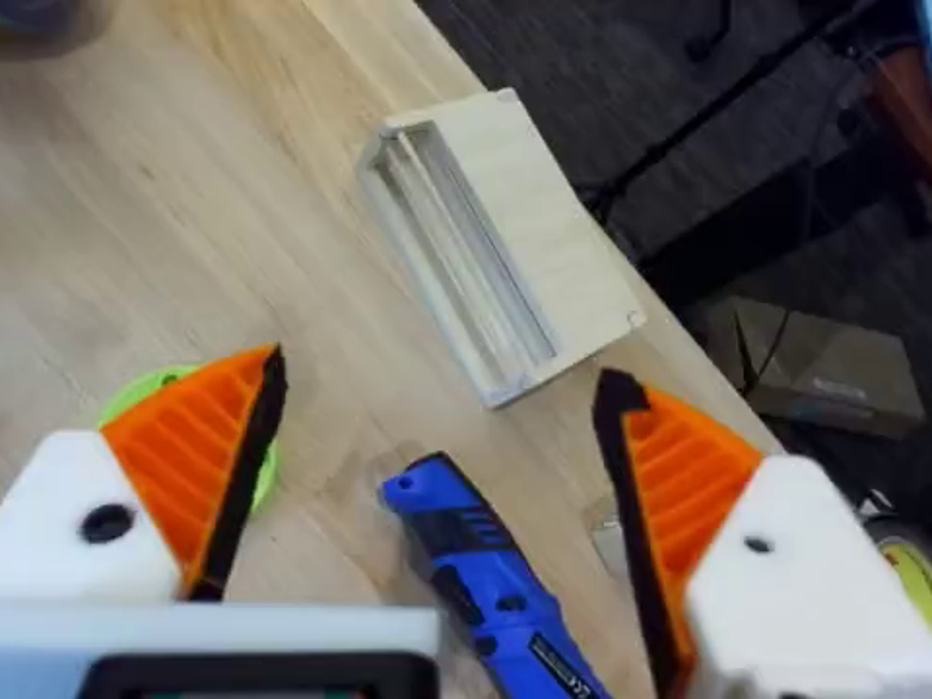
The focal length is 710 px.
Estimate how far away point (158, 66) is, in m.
0.435
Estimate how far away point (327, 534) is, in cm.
38.2
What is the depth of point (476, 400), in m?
0.450
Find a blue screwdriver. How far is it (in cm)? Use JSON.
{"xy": [488, 581], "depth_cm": 36.9}
